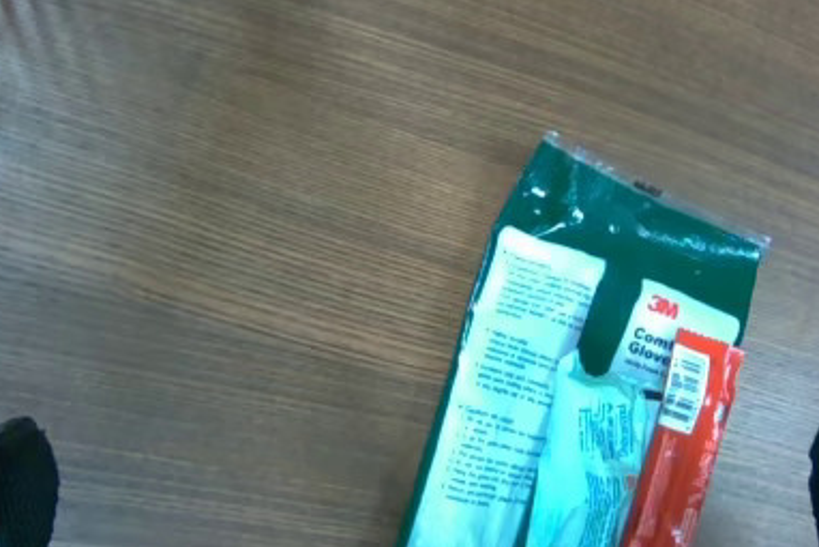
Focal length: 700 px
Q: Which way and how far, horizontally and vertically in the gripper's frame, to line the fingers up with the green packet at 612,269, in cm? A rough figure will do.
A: right: 7, then down: 9
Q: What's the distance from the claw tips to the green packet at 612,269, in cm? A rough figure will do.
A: 23
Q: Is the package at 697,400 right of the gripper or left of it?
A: right
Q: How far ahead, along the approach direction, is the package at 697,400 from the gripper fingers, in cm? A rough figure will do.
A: 18
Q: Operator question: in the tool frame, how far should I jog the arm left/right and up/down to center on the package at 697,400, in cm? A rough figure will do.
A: right: 11, then down: 15
